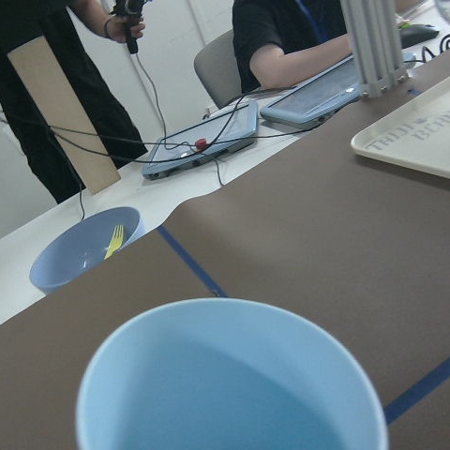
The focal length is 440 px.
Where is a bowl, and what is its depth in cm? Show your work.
Pixel: (77, 250)
Opposite edges: (30, 279), (137, 211)
Size in the image = sqrt((137 - 30)^2 + (279 - 211)^2) = 127 px
Physical size: about 19.8 cm
Depth = focal length * physical size / size in the image = 440 * 19.8 / 127 = 68.6 cm
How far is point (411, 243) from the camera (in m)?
0.377
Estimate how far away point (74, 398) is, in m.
0.400
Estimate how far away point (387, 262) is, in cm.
37.0
